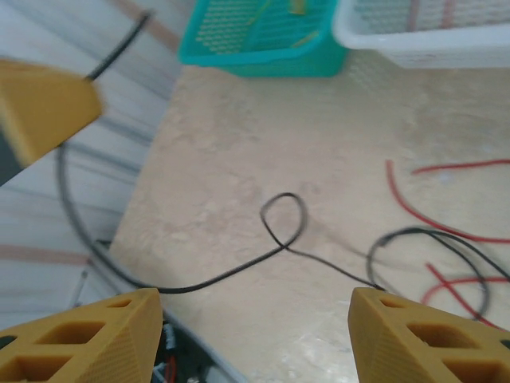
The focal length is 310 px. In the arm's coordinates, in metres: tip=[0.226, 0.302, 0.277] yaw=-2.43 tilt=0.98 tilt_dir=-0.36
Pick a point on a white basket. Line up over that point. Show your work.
White basket: pixel (420, 33)
Spot straight below the gripper: (421, 303)
Error right in the image ≈ 0.052 m
Error up in the image ≈ 0.209 m
Image right, in the arm's axes = (cos(yaw), sin(yaw)) = (cos(-2.43), sin(-2.43)) = (-0.757, -0.653)
Image up, in the arm's axes = (-sin(yaw), cos(yaw)) = (0.653, -0.757)
Move = error right * image right + error up * image up = 0.052 * (-0.757, -0.653) + 0.209 * (0.653, -0.757) = (0.097, -0.192) m
Goal = tip + move = (0.226, 0.302) + (0.097, -0.192) = (0.323, 0.110) m
Length of the move = sqrt(0.097^2 + (-0.192)^2) = 0.215 m
Lined up before moving (within 0.02 m)? 0.215 >= 0.02, so no
